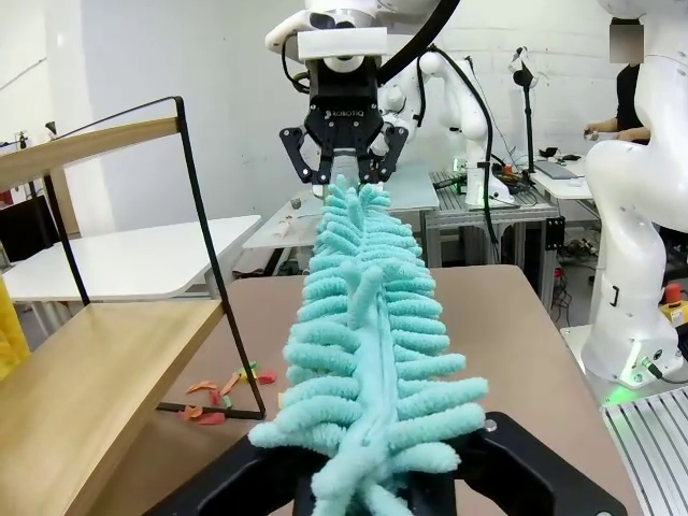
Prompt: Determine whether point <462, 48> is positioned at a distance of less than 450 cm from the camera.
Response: yep

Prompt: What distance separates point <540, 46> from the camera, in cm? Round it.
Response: 249 cm

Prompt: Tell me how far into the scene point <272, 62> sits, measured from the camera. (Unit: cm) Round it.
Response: 271 cm

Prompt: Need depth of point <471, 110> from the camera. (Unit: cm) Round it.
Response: 134 cm

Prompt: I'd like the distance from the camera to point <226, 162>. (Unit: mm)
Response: 2700 mm

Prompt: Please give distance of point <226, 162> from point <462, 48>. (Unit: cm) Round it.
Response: 203 cm

